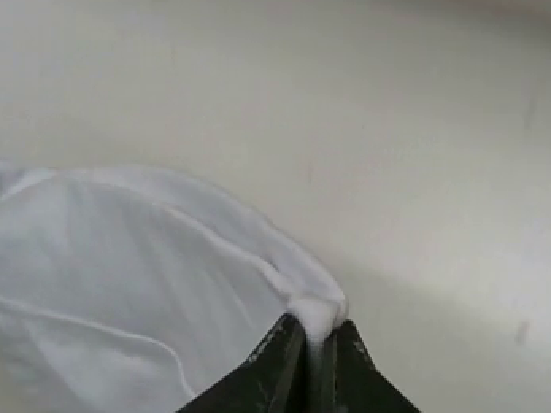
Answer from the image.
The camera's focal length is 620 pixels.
Please report the distance between the lens and the surface at <402, 11>. Answer in centimetres. Answer: 49.8
the surface at <96, 97> vs the surface at <473, 116>, which is further away Answer: surface at <96, 97>
Estimate the distance between the camera and the surface at <262, 54>. Answer in centimetres. Answer: 54.2
What's the distance from my viewpoint to the surface at <515, 202>? Answer in centimetres. Answer: 41.5
